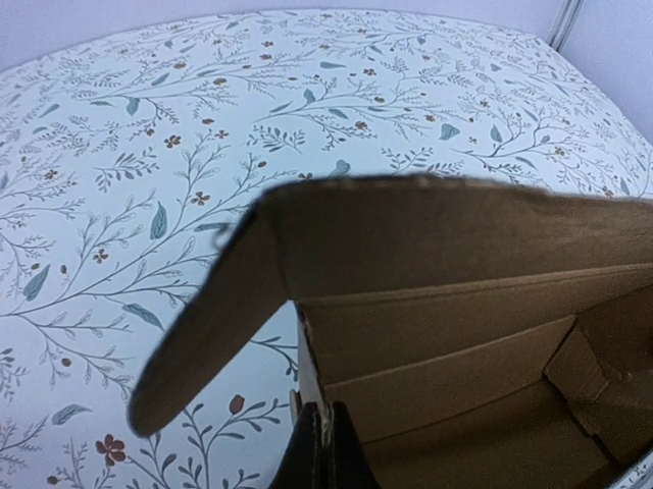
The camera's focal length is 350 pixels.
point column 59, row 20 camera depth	14.7 in.
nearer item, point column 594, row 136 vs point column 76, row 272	Point column 76, row 272.
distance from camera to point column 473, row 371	6.2 in.
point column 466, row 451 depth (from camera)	6.3 in.
